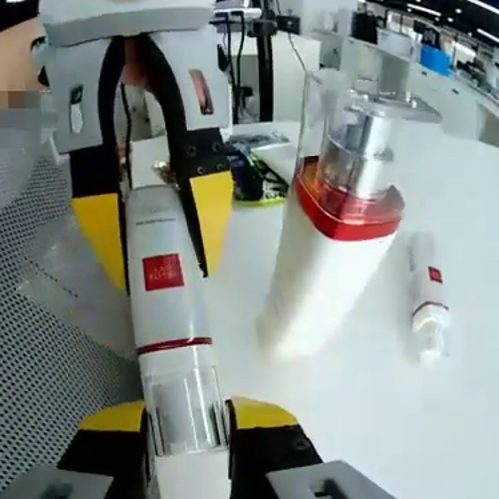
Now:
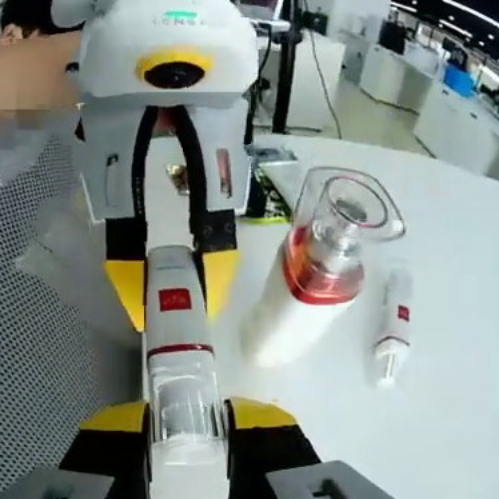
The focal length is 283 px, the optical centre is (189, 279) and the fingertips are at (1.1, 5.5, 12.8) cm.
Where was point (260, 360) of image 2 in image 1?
[281, 352]
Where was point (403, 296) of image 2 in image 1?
[430, 260]
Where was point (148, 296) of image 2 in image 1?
[130, 261]
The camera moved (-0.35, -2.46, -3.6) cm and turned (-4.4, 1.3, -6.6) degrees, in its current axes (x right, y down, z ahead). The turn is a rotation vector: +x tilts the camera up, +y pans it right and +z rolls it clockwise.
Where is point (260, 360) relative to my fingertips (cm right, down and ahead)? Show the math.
Same point in image 1: (281, 352)
Lens distortion: small
With the camera's turn undone = (281, 352) rotated by (4.4, -1.3, 6.6) degrees = (265, 338)
Shift in y = 338 − 360 = -22 px
Pixels from centre = 338 − 279 = 59 px
Depth = (focal length × move down − pixels from centre × move ahead) / shift = (283 × (-2.46) − 59 × (-3.6)) / (-22) = (-696.18 − (-212.4)) / (-22) = -483.78 / (-22) = 22.0 cm
Right of the camera ≈ 5.9 cm
Down from the camera ≈ 6.7 cm
Offset = (right, down, depth) − fingertips = (5.9, 6.7, 22.0) − (1.1, 5.5, 12.8) = (4.8, 1.2, 9.2) cm
Between the fingers? no
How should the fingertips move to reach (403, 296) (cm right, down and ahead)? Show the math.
Same point in image 1: (430, 260)
Lens distortion: too large to triangulate
Depth by eye ≈ 21.6 cm
Right of the camera ≈ 20.8 cm
Down from the camera ≈ 1.7 cm
Offset = (right, down, depth) − fingertips = (20.8, 1.7, 21.6) − (1.1, 5.5, 12.8) = (19.7, -3.8, 8.8) cm
Between the fingers? no
